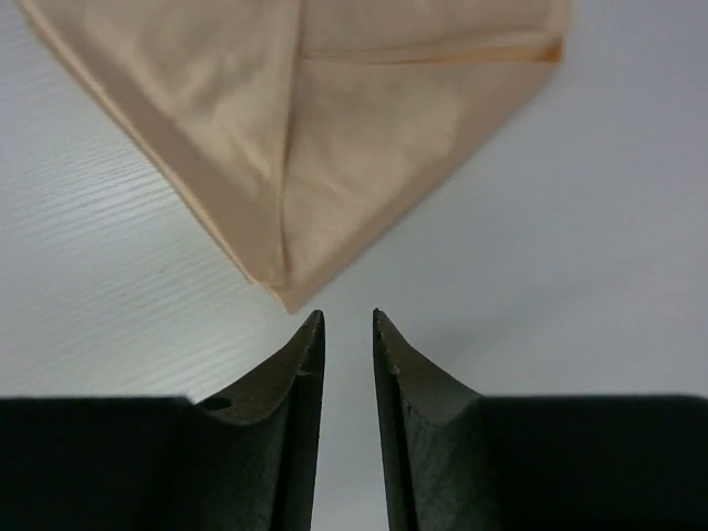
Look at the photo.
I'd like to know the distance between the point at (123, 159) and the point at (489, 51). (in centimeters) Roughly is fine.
22 cm

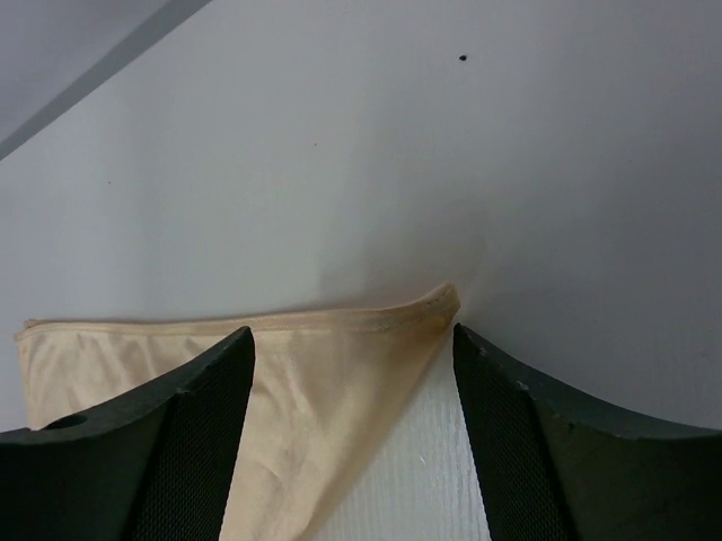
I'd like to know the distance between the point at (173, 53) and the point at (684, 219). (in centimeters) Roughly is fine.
26 cm

